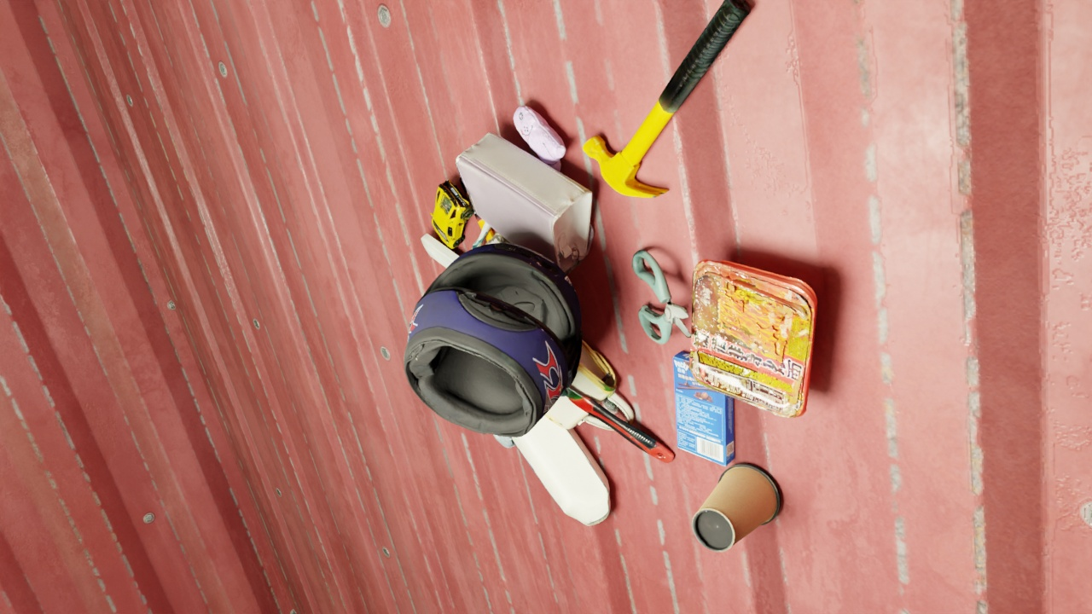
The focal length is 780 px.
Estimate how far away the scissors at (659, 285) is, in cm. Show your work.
Edges: (642, 249), (666, 342)
Actual size across the line of sight ≈ 13.0 cm
Size in pixels = √((666 − 642)² + (342 − 249)²) = 96 px
Depth = focal length × actual size ÷ size in pixels = 780 × 13.0 ÷ 96 = 105.6 cm
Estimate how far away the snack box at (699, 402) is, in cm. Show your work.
Edges: (686, 351), (692, 454)
Actual size across the line of sight ≈ 14.7 cm
Size in pixels = √((692 − 686)² + (454 − 351)²) = 103 px
Depth = focal length × actual size ÷ size in pixels = 780 × 14.7 ÷ 103 = 111.3 cm
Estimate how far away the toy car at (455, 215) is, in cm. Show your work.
Edges: (450, 181), (450, 248)
Actual size across the line of sight ≈ 11.7 cm
Size in pixels = 248 − 181 = 67 px
Depth = focal length × actual size ÷ size in pixels = 780 × 11.7 ÷ 67 = 136.2 cm
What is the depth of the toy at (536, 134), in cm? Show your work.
Edges: (513, 113), (561, 167)
Actual size across the line of sight ≈ 10.4 cm
Size in pixels = √((561 − 513)² + (167 − 113)²) = 72 px
Depth = focal length × actual size ÷ size in pixels = 780 × 10.4 ÷ 72 = 112.7 cm
